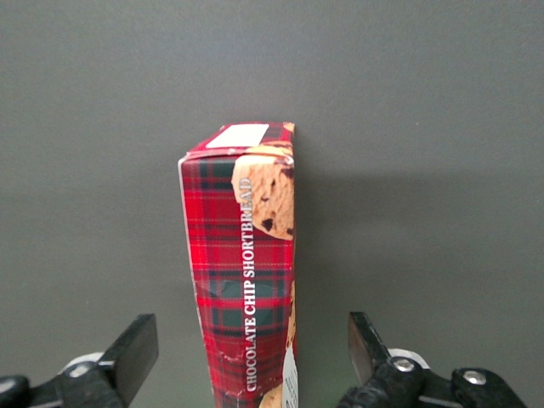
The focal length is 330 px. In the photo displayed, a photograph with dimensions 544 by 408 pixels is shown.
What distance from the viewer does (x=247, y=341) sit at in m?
0.136

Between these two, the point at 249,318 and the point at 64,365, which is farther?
the point at 64,365

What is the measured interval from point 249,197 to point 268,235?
1.6 centimetres

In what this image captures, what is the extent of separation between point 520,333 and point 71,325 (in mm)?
338

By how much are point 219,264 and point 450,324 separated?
20.4 cm

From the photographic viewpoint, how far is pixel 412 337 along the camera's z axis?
247 mm

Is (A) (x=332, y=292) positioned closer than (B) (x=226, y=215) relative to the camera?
No

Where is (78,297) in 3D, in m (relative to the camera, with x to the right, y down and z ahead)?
(-0.140, 0.063, 0.235)

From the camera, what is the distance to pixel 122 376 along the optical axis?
11.6 cm

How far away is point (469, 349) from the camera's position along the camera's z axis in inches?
9.96

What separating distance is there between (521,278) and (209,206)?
0.778 ft

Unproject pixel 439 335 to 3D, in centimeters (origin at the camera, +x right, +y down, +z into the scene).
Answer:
(12.5, 9.6, 24.7)

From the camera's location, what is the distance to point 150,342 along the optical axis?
0.462 feet

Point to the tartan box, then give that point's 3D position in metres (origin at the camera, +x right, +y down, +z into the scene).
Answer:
[242,256], at (-0.012, 0.018, 0.124)

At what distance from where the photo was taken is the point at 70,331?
0.243 meters

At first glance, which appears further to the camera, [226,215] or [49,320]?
[49,320]

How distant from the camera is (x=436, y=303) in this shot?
9.39 inches

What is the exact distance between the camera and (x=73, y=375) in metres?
0.101
